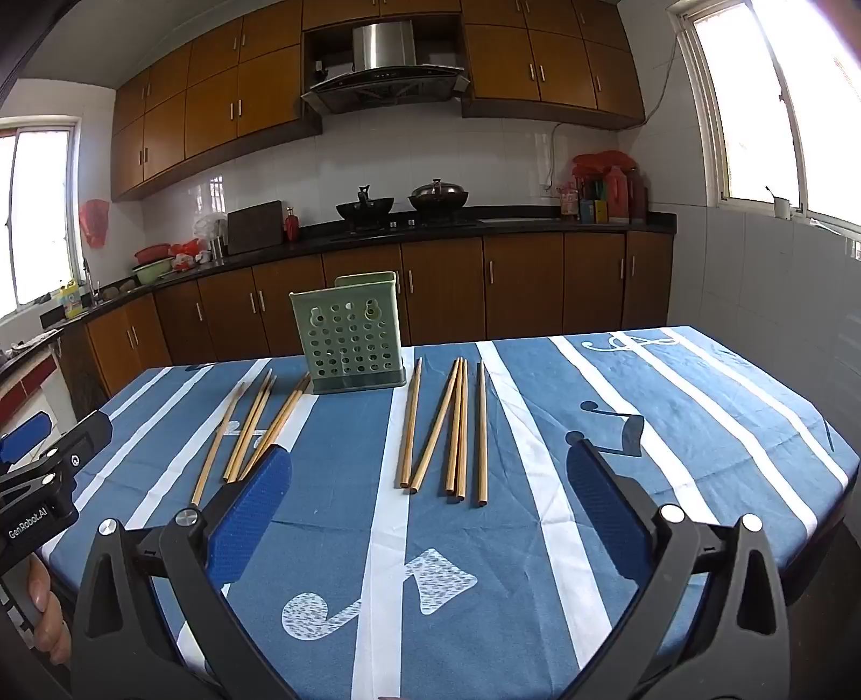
- In this picture, how far from the camera is the cloth @ column 369, row 589?
- roughly 18.3 centimeters
- In the real world, how wide is the pale green perforated utensil holder @ column 348, row 324?
- roughly 12.8 centimeters
- Can you measure the cloth @ column 369, row 589 to the wooden chopstick @ column 450, row 387?
- roughly 27.9 centimeters
- If I'm looking through this camera, how far away is the wooden chopstick @ column 450, row 387?
- roughly 42.7 centimeters
- what is distance of the pale green perforated utensil holder @ column 348, row 324 to the camera
- roughly 40.7 centimeters
